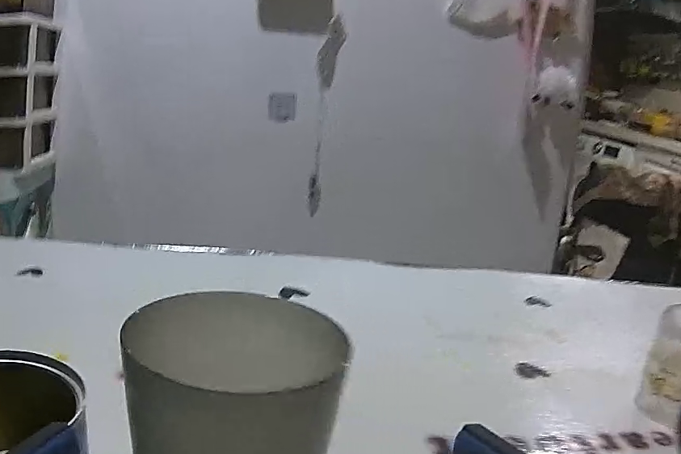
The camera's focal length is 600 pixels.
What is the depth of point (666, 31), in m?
2.55
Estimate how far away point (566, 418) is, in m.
0.37
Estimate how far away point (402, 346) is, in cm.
46.6
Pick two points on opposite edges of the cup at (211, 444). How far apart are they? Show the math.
Real span ~ 6.4 cm
Edges: (132, 444), (327, 444)
Apparent span = 327 - 132 = 195 px
